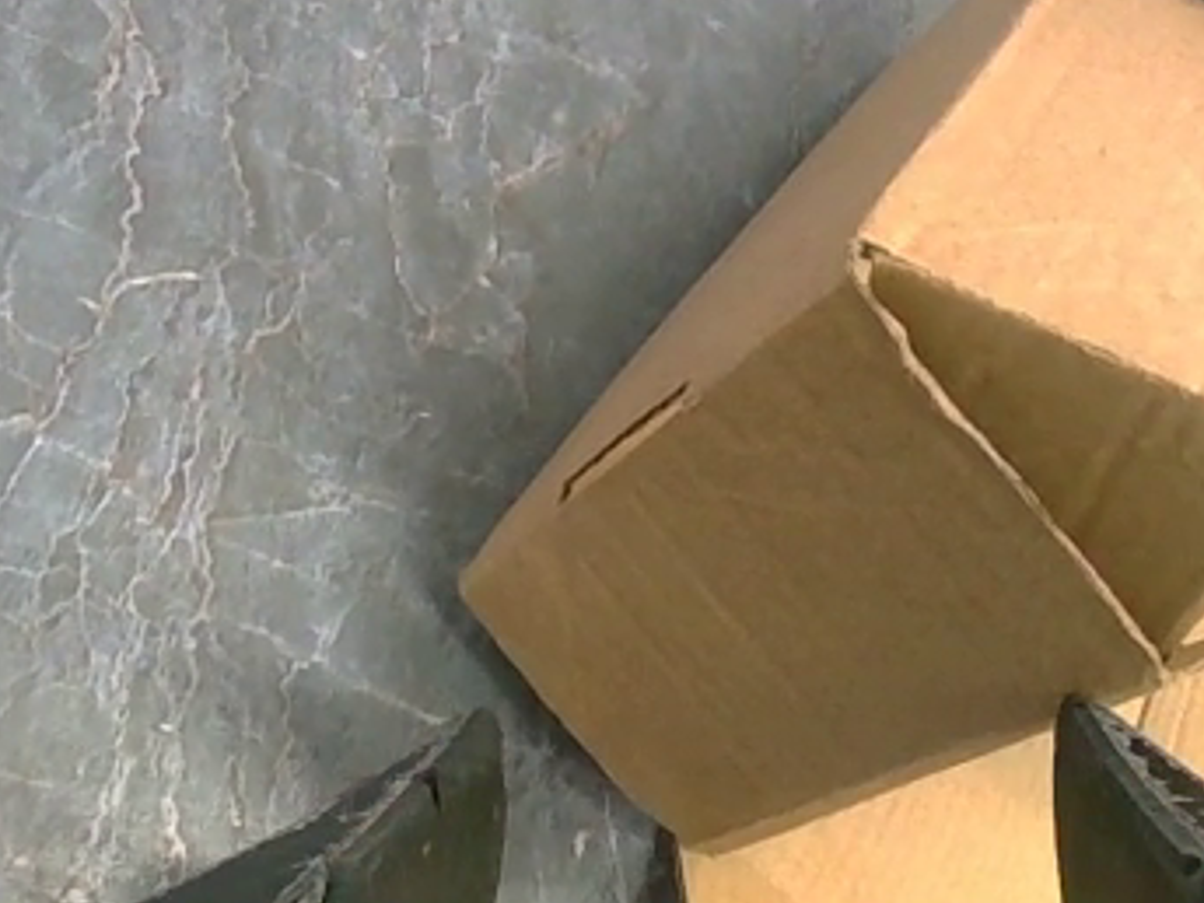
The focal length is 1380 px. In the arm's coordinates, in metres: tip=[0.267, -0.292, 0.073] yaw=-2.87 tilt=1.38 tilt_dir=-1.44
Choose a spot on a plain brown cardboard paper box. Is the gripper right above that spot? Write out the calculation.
Plain brown cardboard paper box: at (964, 456)
Spot straight below the gripper: (502, 871)
Error right in the picture ≈ 0.001 m
Error up in the picture ≈ 0.021 m
Picture right, in the arm's axes = (cos(yaw), sin(yaw)) = (cos(-2.87), sin(-2.87)) = (-0.963, -0.268)
Picture up, in the arm's axes = (-sin(yaw), cos(yaw)) = (0.268, -0.963)
Move = error right × picture right + error up × picture up = 0.001 × (-0.963, -0.268) + 0.021 × (0.268, -0.963) = (0.005, -0.020) m
Goal = tip + move = (0.267, -0.292) + (0.005, -0.020) = (0.272, -0.312) m
Distance to move = √(0.005² + (-0.020)²) = 0.021 m
Lined up (within 0.02 m)? 0.021 ≥ 0.02, so no
